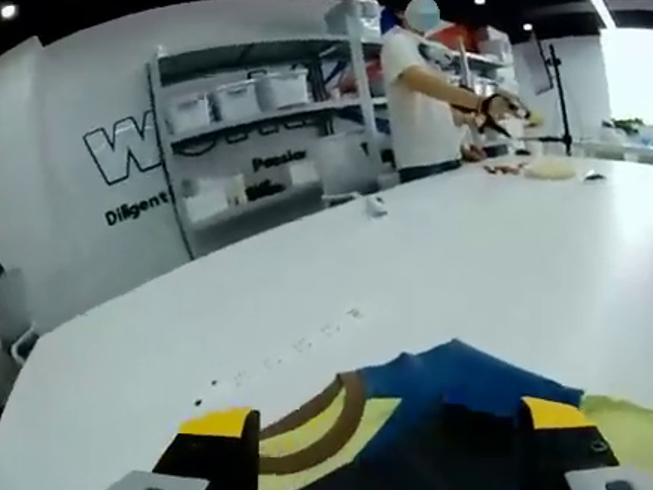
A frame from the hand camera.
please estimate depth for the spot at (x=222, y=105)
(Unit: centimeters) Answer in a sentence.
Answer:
Measured from the camera, the spot at (x=222, y=105) is 182.4 centimeters away.
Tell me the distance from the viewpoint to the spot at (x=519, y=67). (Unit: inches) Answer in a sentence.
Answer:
Relative to the camera, the spot at (x=519, y=67) sits at a depth of 147.4 inches.
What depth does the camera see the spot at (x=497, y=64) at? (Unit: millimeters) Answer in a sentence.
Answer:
The spot at (x=497, y=64) lies at roughly 3280 millimeters from the camera.
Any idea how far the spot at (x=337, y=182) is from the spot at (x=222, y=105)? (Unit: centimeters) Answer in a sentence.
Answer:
Measured point to point, the spot at (x=337, y=182) and the spot at (x=222, y=105) are 94.4 centimeters apart.
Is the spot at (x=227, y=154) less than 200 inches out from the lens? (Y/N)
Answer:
Y.
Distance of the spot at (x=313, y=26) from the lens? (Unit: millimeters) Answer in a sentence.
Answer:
From where the picture was taken, the spot at (x=313, y=26) is about 2625 millimeters away.
